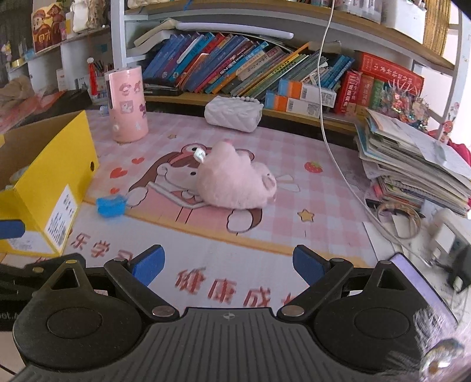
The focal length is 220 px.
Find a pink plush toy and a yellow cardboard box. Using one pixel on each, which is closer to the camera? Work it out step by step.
Pink plush toy: at (231, 182), depth ≈ 26.4 cm
Yellow cardboard box: at (56, 147), depth ≈ 22.3 cm
Compare the depths: 22.3 < 26.4
Closer: yellow cardboard box
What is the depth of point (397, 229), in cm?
27.1
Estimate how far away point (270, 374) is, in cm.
3.4
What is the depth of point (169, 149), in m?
0.424
